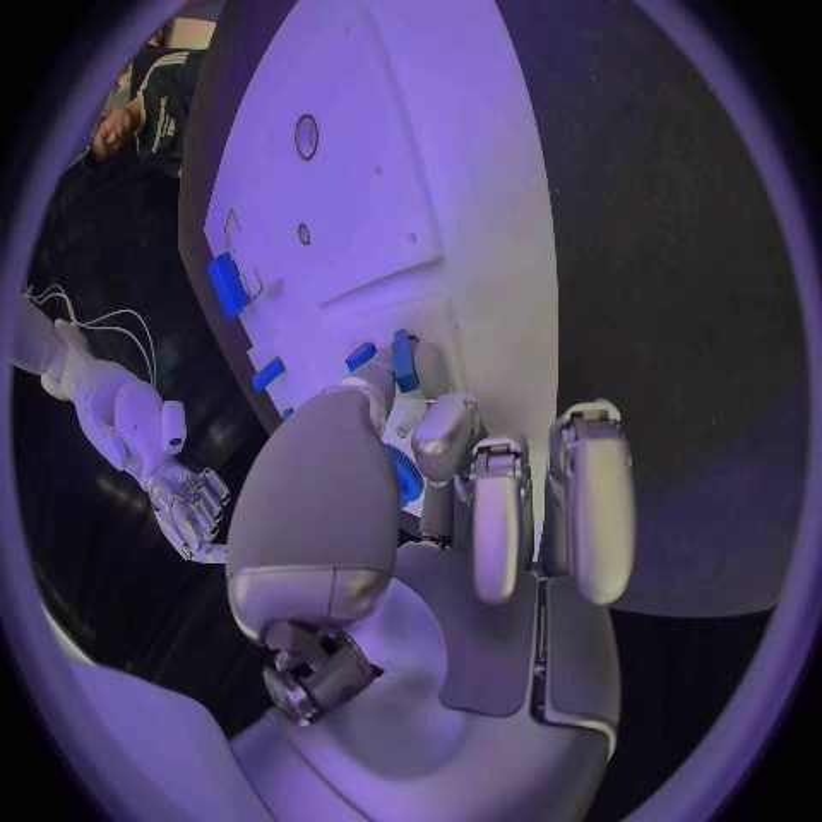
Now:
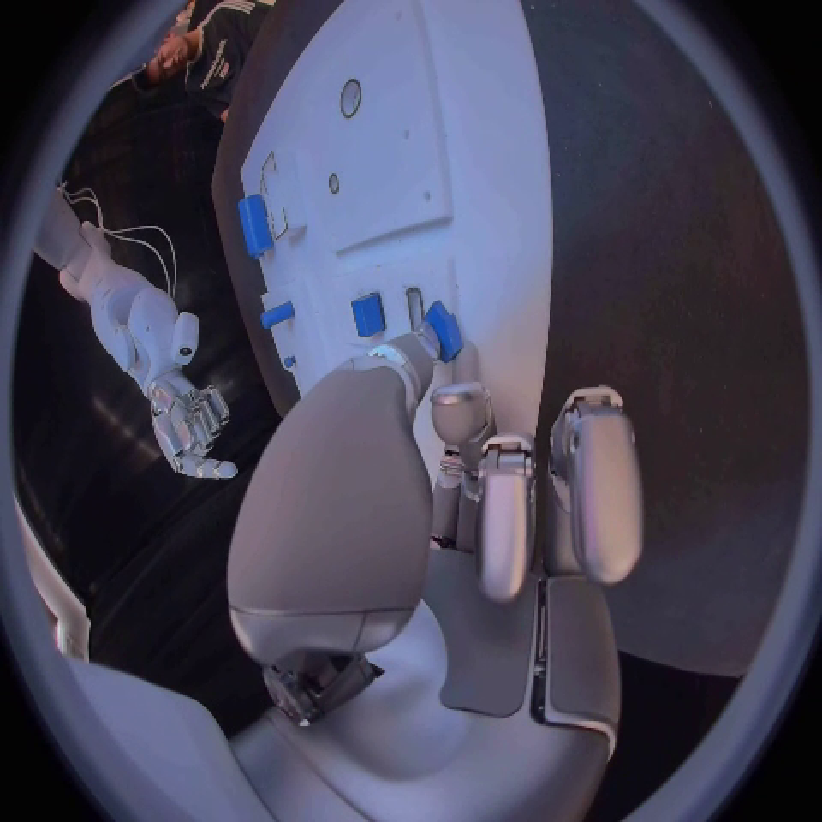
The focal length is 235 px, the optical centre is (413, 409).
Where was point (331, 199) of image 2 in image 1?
[304, 251]
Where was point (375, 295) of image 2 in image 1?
[369, 346]
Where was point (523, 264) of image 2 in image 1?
[525, 293]
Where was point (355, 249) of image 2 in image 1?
[339, 298]
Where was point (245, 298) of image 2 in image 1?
[234, 358]
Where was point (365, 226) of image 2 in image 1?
[347, 276]
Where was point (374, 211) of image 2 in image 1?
[354, 259]
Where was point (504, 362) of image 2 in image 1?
[515, 392]
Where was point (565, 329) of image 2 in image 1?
[575, 351]
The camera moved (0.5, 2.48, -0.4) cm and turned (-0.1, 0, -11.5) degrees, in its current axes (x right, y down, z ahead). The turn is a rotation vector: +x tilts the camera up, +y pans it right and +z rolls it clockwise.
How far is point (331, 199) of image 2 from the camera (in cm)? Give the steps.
Match in image 1: (304, 251)
Lens distortion: too large to triangulate
Depth by eye ≈ 14.1 cm
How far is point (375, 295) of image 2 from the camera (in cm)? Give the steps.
Match in image 1: (369, 346)
Lens distortion: too large to triangulate
Depth by eye ≈ 14.9 cm
